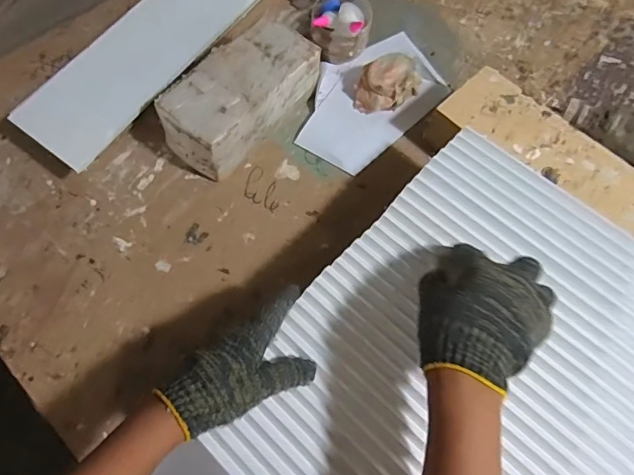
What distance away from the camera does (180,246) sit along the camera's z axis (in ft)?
2.01

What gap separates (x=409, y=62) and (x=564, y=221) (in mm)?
300

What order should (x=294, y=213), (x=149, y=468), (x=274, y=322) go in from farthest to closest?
(x=294, y=213), (x=274, y=322), (x=149, y=468)

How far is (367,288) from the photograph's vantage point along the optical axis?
0.51 m

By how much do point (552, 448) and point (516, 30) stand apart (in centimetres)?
61.3

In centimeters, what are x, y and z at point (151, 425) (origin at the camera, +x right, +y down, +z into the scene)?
(-14.1, 15.8, 39.0)

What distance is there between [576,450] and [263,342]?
30.6 cm

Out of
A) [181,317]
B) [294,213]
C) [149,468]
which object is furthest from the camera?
[294,213]

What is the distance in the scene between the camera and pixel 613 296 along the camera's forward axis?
534mm

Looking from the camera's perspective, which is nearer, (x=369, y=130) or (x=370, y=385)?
(x=370, y=385)

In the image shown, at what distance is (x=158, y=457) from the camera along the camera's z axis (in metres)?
0.40

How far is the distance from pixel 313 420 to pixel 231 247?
0.26 meters

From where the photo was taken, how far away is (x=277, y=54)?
0.63 meters

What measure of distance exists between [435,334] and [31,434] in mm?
1459

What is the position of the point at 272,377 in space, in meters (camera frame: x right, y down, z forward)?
(-0.044, 0.128, 0.439)

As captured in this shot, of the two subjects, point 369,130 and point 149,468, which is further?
point 369,130

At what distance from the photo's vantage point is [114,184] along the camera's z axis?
634 millimetres

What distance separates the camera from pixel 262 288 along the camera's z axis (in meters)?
0.61

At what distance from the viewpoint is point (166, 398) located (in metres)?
0.40

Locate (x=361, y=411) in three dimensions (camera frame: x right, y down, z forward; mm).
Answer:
(38, 164, 466)

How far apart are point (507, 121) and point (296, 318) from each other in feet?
1.28

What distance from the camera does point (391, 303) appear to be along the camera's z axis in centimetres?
49.6

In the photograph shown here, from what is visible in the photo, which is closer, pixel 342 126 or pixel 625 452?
pixel 625 452
